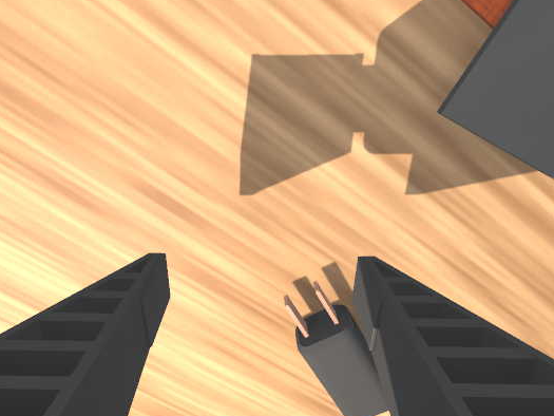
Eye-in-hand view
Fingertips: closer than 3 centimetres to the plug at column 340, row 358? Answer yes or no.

no

